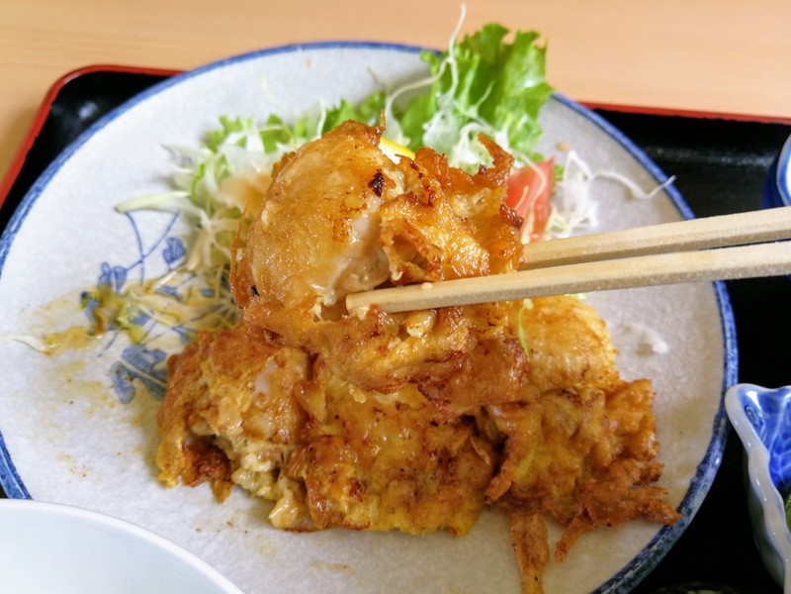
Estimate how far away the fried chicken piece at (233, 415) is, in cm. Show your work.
Edges: (199, 334), (310, 527)
True span ≈ 6.1 cm
Span in the image = √((310 - 199)² + (527 - 334)²) = 223 px
Focal length ≈ 620 px
Depth = focal length × true span / span in the image = 620 × 6.1 / 223 = 17.0 cm
